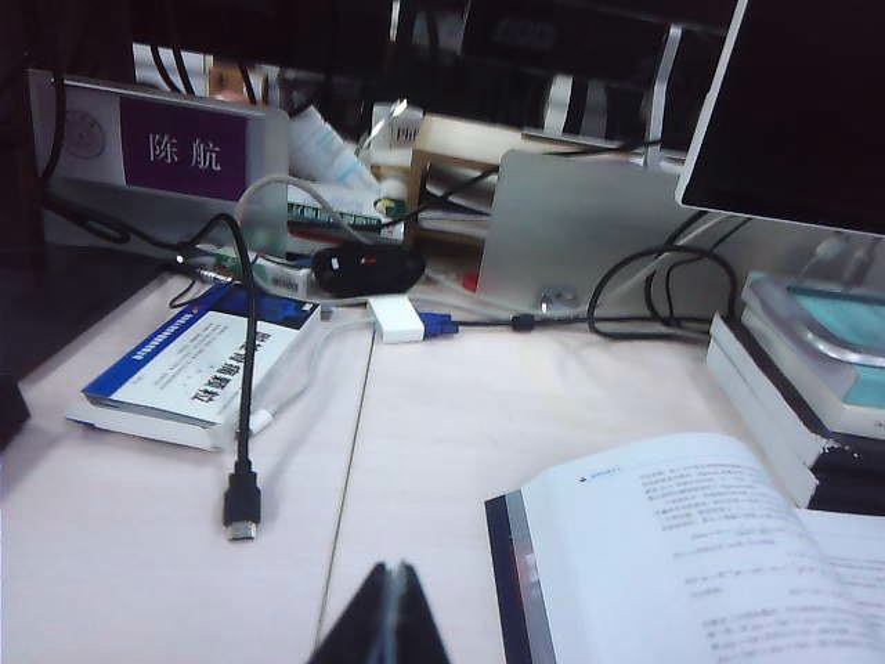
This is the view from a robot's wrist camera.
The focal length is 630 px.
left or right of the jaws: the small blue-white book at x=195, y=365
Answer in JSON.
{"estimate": "left"}
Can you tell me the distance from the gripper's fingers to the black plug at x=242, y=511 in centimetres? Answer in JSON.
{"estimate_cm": 28.3}
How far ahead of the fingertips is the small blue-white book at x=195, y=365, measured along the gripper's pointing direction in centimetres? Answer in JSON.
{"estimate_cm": 30.7}
